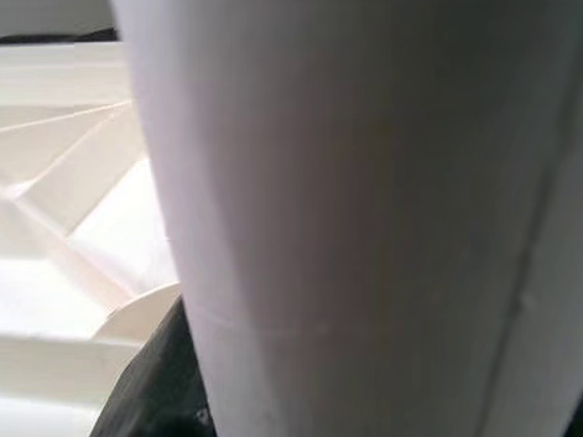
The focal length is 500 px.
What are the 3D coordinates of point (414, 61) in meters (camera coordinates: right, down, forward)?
(0.011, -0.014, 0.044)

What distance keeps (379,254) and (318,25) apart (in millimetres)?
23

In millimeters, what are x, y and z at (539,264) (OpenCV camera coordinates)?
(27, 5, 54)

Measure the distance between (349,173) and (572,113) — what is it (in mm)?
22

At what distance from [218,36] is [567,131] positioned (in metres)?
0.04

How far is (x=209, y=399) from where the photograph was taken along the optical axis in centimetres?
6.2

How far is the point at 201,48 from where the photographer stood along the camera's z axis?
50mm

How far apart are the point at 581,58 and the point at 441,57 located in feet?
0.04

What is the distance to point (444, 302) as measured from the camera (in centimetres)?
5.3

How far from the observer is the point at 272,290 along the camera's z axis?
57 mm

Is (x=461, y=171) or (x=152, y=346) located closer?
(x=461, y=171)

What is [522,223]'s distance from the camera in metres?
0.05

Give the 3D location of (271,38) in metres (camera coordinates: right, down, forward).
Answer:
(-0.002, -0.017, 0.046)

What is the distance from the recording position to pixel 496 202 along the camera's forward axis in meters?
0.05

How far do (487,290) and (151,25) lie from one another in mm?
46

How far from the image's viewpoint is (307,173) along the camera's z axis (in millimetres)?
50

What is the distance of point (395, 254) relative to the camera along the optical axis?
0.05m

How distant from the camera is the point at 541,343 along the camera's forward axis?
58 millimetres

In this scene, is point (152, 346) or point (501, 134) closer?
point (501, 134)

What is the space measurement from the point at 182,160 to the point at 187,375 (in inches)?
1.05
